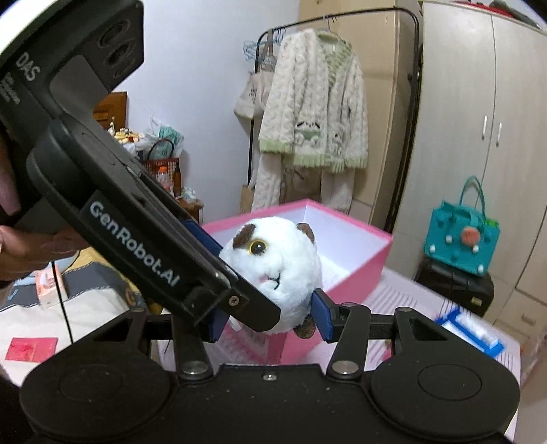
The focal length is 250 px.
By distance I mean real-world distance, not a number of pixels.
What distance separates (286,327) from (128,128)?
135.9 centimetres

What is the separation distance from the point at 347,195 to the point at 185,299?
135.8 centimetres

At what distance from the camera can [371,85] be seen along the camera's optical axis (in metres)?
1.070

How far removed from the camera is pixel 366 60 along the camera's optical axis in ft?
3.401

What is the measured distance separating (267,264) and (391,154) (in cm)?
130.3

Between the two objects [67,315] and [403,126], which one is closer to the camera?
[67,315]

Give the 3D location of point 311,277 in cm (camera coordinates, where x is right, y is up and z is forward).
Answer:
(2.4, -2.3, 14.4)

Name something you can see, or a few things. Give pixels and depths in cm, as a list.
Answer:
- white plush toy (274, 273): 13.5 cm

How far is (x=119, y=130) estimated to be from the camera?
1025 millimetres

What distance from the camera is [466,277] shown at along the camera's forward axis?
752mm

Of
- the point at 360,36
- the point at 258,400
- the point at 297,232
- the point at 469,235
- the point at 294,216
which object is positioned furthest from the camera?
the point at 360,36

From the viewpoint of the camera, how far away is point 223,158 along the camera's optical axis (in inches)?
60.07

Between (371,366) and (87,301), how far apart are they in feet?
2.439

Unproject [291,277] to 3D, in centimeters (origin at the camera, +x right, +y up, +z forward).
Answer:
(1.2, -2.2, 13.7)

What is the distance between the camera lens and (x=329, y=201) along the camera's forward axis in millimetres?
1348

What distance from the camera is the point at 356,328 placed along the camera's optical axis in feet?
0.262

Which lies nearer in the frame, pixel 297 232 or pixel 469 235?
pixel 297 232

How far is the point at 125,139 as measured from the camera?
94.5 centimetres
